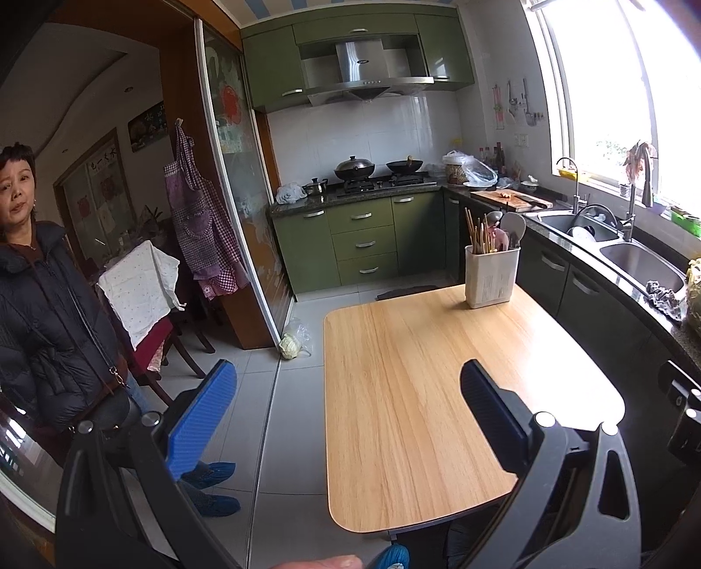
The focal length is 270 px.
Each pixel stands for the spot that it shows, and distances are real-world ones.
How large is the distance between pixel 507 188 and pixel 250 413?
2143 mm

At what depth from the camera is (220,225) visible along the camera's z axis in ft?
4.364

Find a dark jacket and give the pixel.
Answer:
(39, 306)

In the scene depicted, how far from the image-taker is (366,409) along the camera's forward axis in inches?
18.47

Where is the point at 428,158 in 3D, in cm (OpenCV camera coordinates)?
(73.7, -121.4, 220.7)

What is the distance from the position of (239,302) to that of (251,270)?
0.289 metres

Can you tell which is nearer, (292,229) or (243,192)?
(243,192)

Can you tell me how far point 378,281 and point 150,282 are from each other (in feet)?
5.487

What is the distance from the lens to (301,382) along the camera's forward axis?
1499 millimetres

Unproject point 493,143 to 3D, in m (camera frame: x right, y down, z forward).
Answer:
(1.169, -1.176, 1.706)

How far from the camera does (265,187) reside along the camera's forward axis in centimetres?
194.8

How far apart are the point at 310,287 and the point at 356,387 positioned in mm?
1752

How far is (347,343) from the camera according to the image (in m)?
0.646

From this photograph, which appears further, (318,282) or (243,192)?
(318,282)

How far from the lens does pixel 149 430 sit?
59 mm

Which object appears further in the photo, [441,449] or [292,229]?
[292,229]

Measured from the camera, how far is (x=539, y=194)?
1.297 meters

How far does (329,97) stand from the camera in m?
1.715
